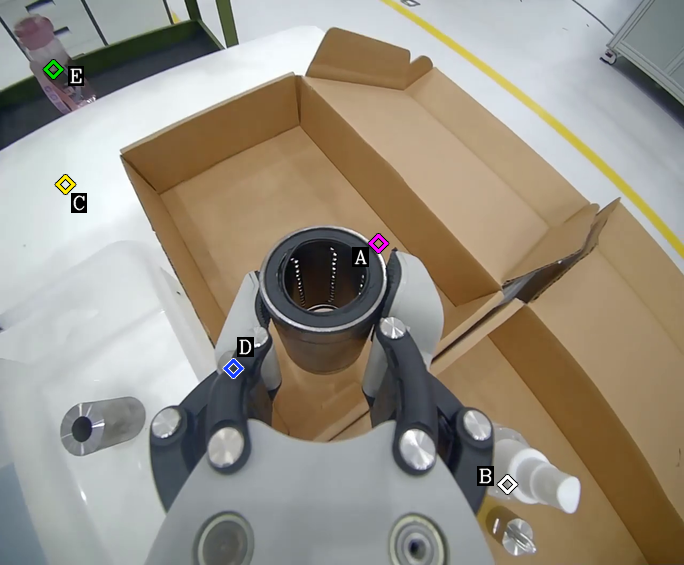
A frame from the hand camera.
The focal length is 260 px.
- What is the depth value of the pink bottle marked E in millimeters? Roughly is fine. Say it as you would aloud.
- Five hundred thirty-five millimetres
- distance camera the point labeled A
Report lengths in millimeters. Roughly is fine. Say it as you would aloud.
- Two hundred eighty-five millimetres
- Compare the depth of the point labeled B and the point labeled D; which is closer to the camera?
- The point labeled D
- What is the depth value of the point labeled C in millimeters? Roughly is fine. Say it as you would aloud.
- Three hundred eighteen millimetres
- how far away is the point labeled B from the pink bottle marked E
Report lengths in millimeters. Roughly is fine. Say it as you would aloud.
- One thousand fourteen millimetres
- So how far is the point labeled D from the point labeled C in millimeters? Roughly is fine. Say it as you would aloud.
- Four hundred sixteen millimetres
